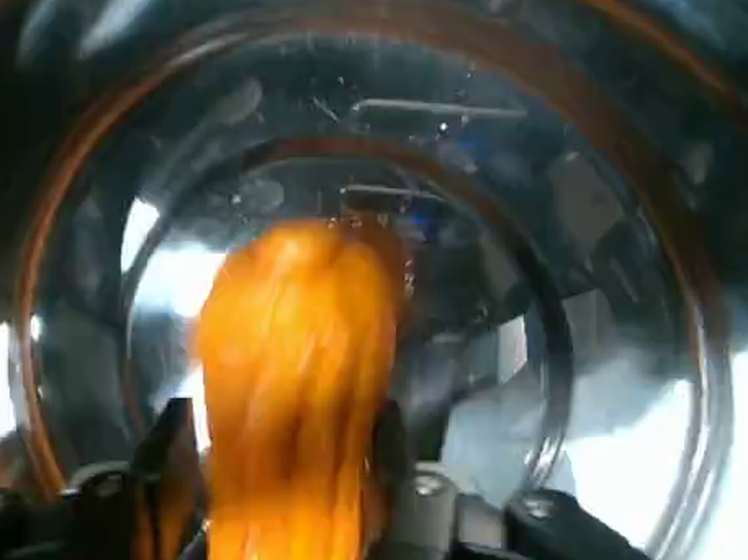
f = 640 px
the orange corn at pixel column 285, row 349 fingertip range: 1.4in
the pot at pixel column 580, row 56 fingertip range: 4.9in
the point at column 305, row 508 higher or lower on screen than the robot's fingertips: lower
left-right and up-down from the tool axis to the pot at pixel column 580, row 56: 3.1in to the right and 3.6in up
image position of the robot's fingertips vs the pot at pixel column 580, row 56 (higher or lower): lower
